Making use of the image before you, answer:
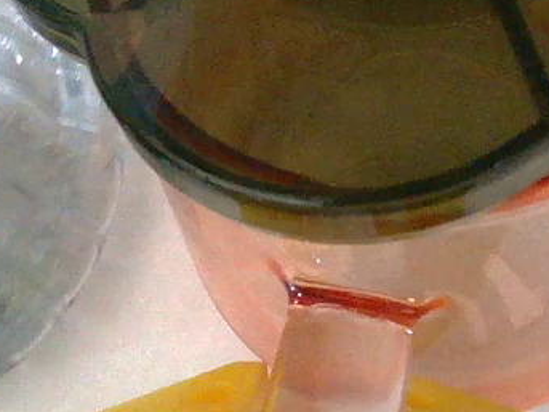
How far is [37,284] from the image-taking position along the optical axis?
15.9 centimetres

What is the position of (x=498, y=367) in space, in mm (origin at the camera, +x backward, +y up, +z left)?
(-120, -31, -43)

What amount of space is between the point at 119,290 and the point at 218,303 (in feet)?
0.086

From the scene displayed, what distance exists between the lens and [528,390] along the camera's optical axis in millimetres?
121

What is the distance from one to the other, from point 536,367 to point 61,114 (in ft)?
0.444

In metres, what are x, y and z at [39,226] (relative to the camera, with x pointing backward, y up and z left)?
(-0.164, -0.005, 0.060)

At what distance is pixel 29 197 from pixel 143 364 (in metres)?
0.056

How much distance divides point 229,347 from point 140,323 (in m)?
0.023

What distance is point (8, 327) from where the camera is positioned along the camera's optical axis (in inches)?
6.18

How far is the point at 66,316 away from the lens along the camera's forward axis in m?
0.155

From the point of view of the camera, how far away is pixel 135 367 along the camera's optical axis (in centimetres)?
14.6

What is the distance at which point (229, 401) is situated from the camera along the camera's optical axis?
7.9cm

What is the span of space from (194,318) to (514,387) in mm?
70

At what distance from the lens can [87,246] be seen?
0.160m

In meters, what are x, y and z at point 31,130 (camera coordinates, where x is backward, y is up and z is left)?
(-0.176, 0.021, 0.067)

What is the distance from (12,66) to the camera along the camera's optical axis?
0.186 metres

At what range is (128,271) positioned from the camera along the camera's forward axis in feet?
0.509
